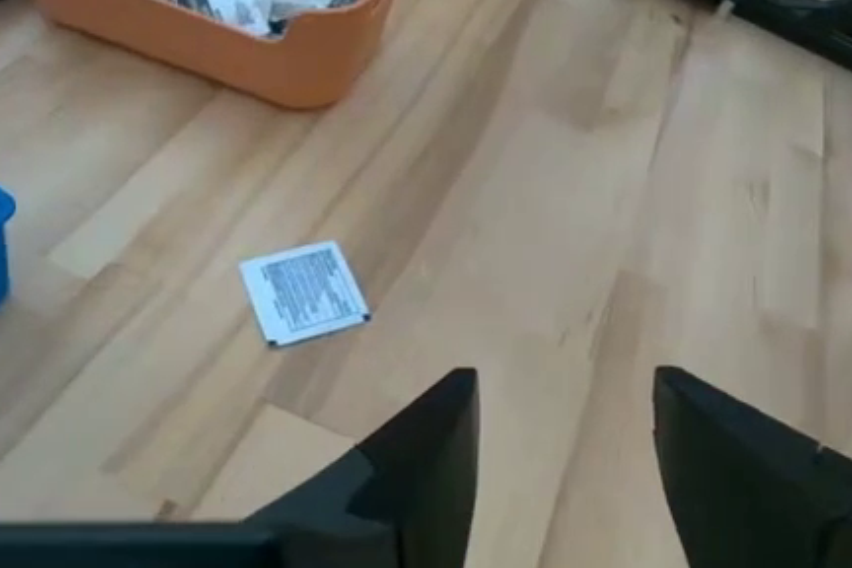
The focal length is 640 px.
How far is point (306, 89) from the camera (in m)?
0.358
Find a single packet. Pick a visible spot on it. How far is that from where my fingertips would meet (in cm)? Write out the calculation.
Where the fingertips would meet: pixel (571, 401), depth ≈ 11.0 cm
Single packet: pixel (304, 292), depth ≈ 30.9 cm
Forward = object depth − fingertip depth = 30.9 − 11.0 = 19.9 cm
Right of the fingertips ≈ -11.0 cm
Down from the fingertips ≈ -1.8 cm
Total distance = √(forward² + right² + down²) = √(19.9² + (-11.0)² + (-1.8)²) = 22.8 cm
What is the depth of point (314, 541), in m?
0.042
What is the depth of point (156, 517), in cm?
23.8
